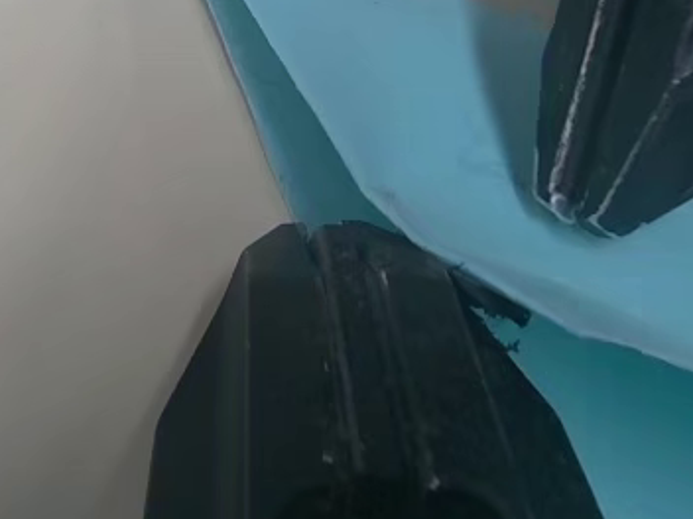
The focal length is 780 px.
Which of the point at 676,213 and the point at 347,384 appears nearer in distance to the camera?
the point at 347,384

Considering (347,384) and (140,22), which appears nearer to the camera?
(347,384)

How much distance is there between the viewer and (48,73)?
10.4 centimetres

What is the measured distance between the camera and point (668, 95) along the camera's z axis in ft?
0.270

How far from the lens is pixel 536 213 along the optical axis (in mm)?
95

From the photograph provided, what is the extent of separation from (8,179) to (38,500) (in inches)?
1.59

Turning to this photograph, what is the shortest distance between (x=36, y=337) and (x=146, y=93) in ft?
0.120

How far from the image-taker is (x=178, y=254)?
0.313ft

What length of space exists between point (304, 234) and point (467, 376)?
2.4 cm

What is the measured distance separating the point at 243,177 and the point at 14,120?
0.106 feet

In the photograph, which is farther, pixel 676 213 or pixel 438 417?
pixel 676 213

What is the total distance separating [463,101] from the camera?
10.4cm

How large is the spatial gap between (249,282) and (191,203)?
1.18 inches

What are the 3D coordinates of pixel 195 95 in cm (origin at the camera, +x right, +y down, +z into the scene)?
(-2.1, -2.3, 10.5)

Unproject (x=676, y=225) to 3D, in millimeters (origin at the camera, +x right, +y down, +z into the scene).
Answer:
(41, -5, 100)

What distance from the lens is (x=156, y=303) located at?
0.304 ft

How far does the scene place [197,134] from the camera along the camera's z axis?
102 millimetres

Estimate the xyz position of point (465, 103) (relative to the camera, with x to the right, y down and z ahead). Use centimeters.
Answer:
(1.6, -2.1, 10.3)

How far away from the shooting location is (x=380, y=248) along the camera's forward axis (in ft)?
0.254

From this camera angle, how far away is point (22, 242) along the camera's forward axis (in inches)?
3.69
